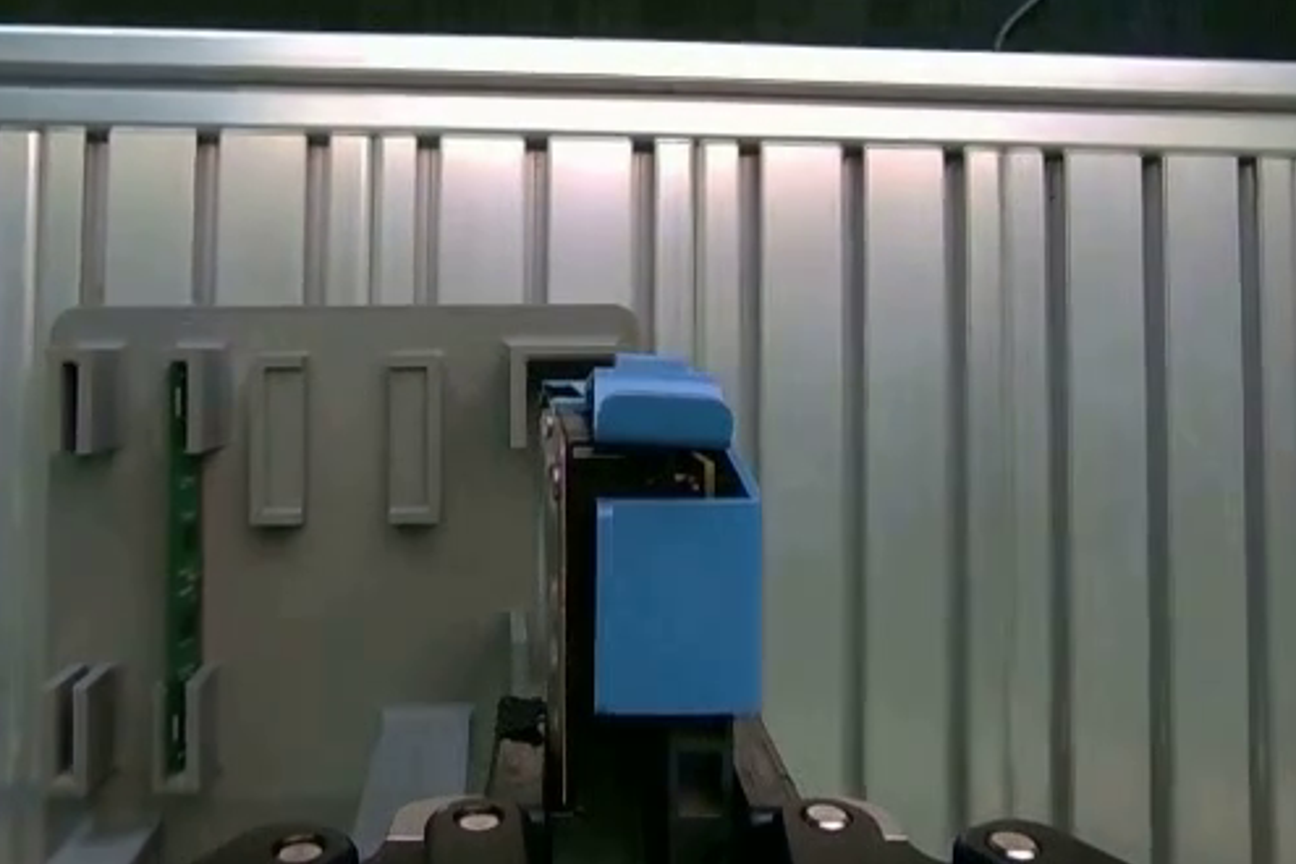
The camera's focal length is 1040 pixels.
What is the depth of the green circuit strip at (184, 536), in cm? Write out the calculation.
True size ≈ 13.3 cm
Edge pixels: (184, 365), (184, 768)
Size in pixels = 768 − 365 = 403 px
Distance = focal length × true size / size in pixels = 1040 × 13.3 / 403 = 34.3 cm
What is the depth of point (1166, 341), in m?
0.398
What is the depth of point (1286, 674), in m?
0.395
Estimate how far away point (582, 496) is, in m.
0.122
